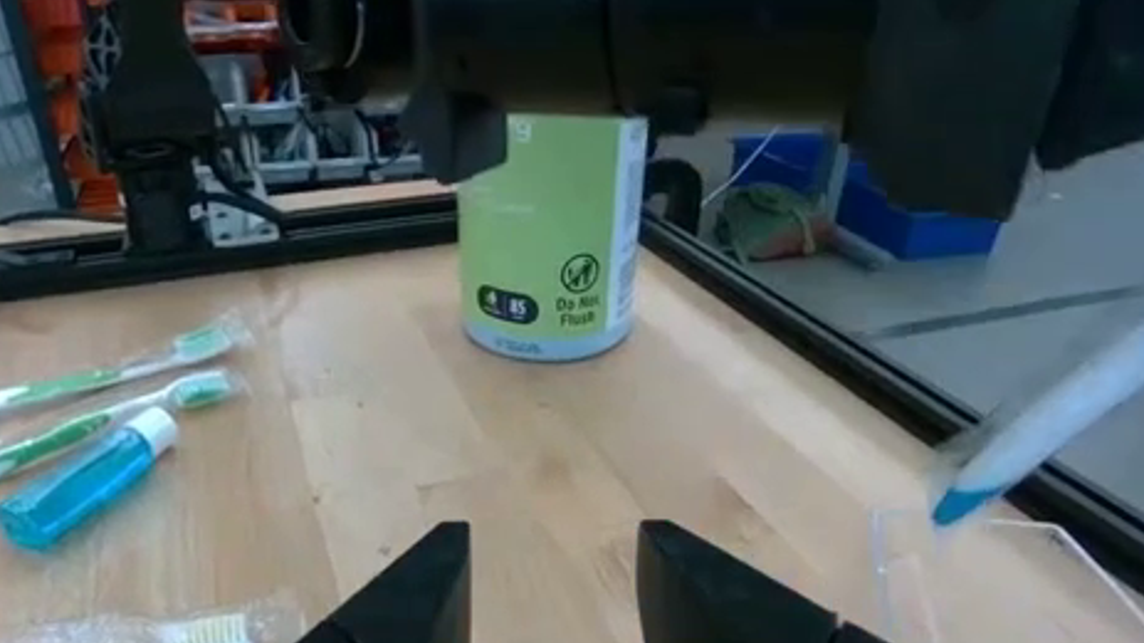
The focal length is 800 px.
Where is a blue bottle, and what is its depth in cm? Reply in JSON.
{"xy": [67, 495], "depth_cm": 35.3}
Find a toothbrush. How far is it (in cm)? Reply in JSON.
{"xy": [201, 389], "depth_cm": 44.1}
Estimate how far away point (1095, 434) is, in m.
1.907
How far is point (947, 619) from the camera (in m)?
0.303
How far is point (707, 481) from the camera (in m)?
0.379
